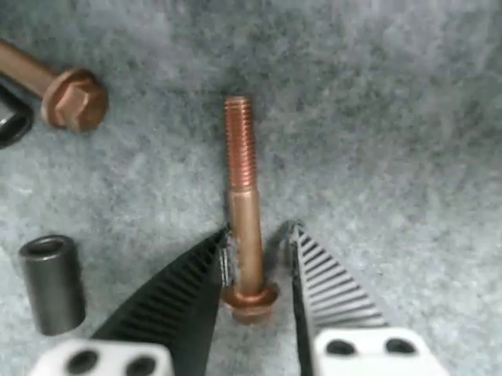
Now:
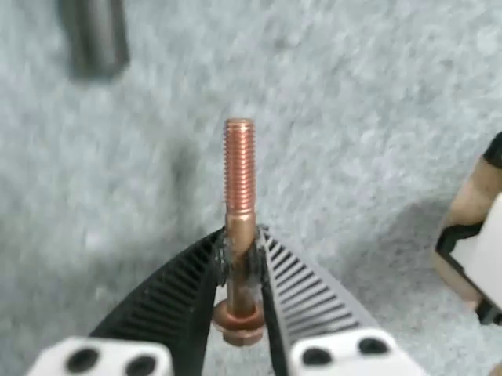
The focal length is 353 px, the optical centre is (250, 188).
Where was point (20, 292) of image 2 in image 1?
out of view
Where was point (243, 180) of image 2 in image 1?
moved
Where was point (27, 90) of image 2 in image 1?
out of view
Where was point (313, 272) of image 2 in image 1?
on the gripper
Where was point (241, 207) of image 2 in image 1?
moved
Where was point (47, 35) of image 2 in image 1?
[12, 278]
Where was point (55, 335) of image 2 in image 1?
out of view
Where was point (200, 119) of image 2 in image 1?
hidden
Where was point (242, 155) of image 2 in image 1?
moved
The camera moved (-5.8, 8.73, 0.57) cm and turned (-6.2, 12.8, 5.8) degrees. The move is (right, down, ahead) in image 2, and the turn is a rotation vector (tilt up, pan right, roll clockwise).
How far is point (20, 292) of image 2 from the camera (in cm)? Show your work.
Same point in image 1: out of view, so can't triangulate
Depth ~ 16.8 cm
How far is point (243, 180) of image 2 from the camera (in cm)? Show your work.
Same point in image 1: it moved, so can't triangulate
Depth ~ 11.3 cm
